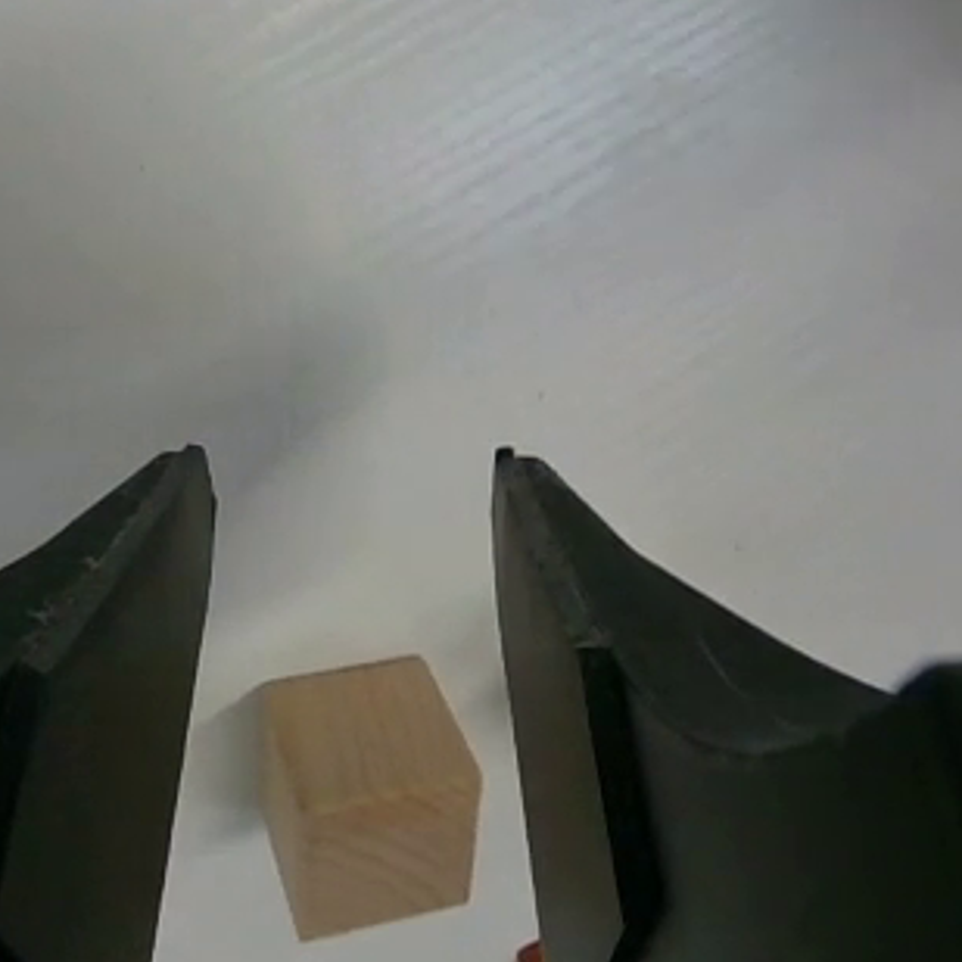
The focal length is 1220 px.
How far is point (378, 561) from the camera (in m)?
0.204
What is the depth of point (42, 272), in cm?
16.4
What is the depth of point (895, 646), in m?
0.258
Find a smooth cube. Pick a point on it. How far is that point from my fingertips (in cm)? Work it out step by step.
Where the fingertips would meet: at (345, 480), depth ≈ 14.9 cm
Smooth cube: at (368, 795), depth ≈ 18.7 cm
Ahead = object depth − fingertip depth = 18.7 − 14.9 = 3.8 cm
Right of the fingertips ≈ 0.2 cm
Down from the fingertips ≈ 5.3 cm
Distance = √(ahead² + right² + down²) = √(3.8² + 0.2² + 5.3²) = 6.5 cm
